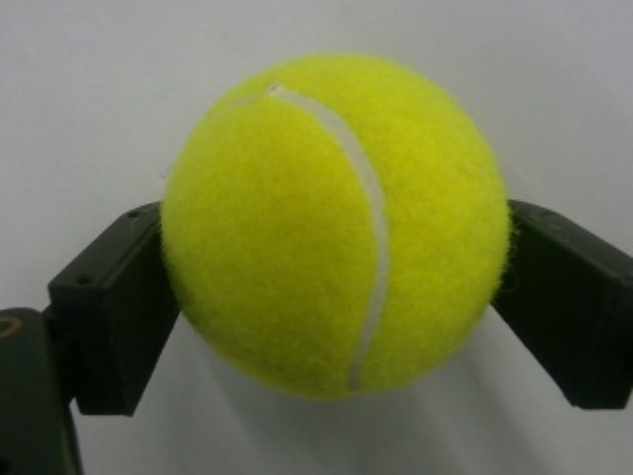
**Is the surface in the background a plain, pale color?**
Yes, it is.

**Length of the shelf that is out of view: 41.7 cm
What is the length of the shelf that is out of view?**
The shelf is 41.7 cm long.

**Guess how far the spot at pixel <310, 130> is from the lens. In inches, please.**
It's about 2.5 in away.

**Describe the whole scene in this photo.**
A fuzzy yellow-green tennis ball with a pale curved seam sits between two black gripper fingers. The fingers come in from the left and right sides, and the background is a plain whitish-grey surface.

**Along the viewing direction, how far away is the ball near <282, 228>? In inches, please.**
Looks like 2.5 in.

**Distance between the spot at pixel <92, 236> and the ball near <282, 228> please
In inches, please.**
Roughly 3.4 in in a straight line.

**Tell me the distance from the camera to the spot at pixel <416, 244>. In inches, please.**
Maybe 2.5 in.

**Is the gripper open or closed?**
Open, around an object.

